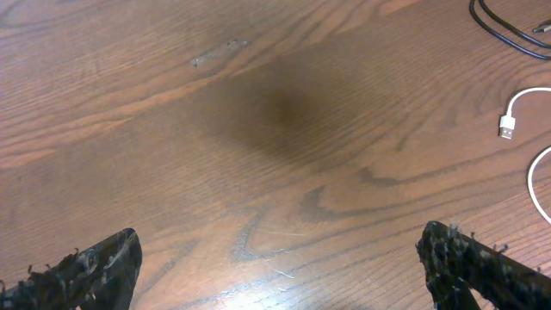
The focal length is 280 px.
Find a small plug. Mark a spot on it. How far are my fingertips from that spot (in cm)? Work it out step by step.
Where the fingertips would meet: at (272, 256), depth ≈ 9.5 cm
Small plug: at (508, 120), depth ≈ 32.8 cm
Ahead = object depth − fingertip depth = 32.8 − 9.5 = 23.3 cm
Right of the fingertips ≈ 28.0 cm
Down from the fingertips ≈ -7.5 cm
Straight-line distance = √(ahead² + right² + down²) = √(23.3² + 28.0² + (-7.5)²) = 37.2 cm
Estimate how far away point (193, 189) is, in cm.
33.9
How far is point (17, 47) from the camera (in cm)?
41.4
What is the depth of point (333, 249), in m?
0.310
